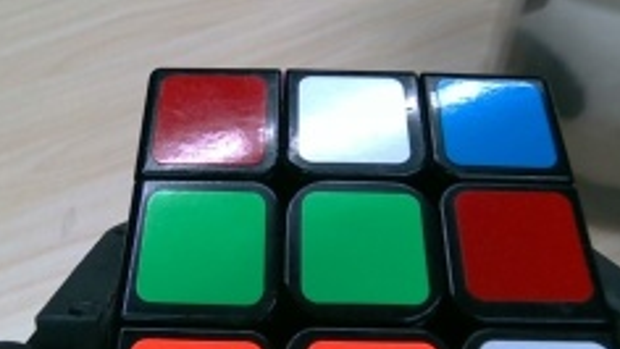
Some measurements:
How far is the spot at pixel (x=85, y=342) from me, looking through this camera?
About 68 mm.
How far is the spot at pixel (x=324, y=6) from me, looking through this camera?
About 360 mm.
How far is the spot at pixel (x=437, y=148) from me, looking through this camera?
About 85 mm.
How far is the spot at pixel (x=405, y=59) from me, looking through this camera?
About 331 mm.
